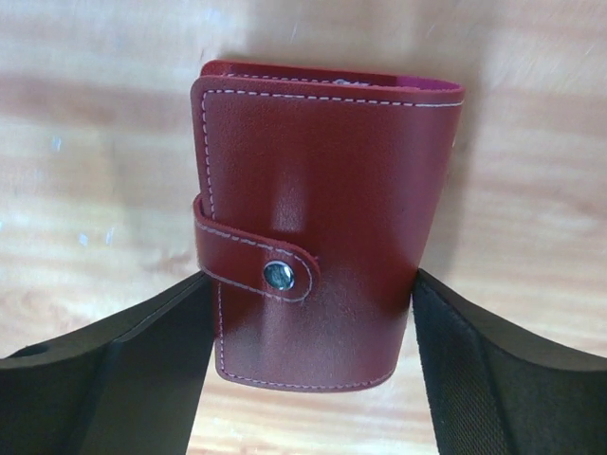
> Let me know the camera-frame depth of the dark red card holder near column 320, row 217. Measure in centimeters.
It's 11.2 cm away.
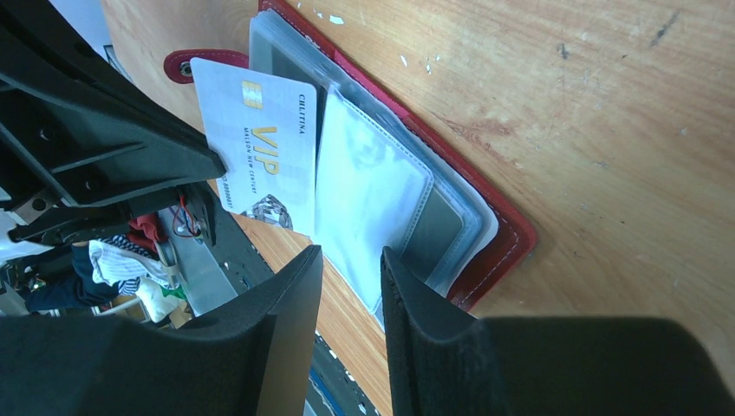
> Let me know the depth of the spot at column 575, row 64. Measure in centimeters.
It's 8.4 cm away.
